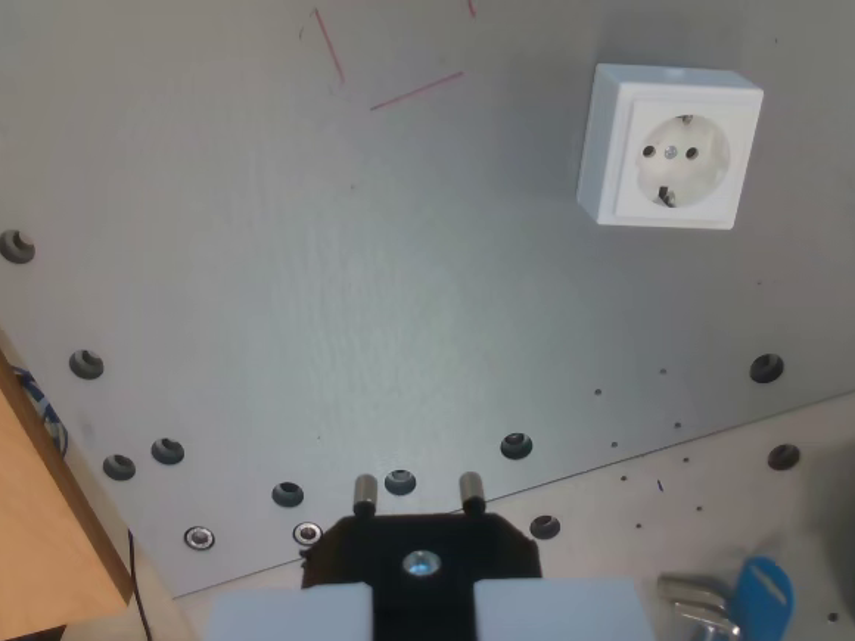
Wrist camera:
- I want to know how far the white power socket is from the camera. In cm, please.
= 39.5
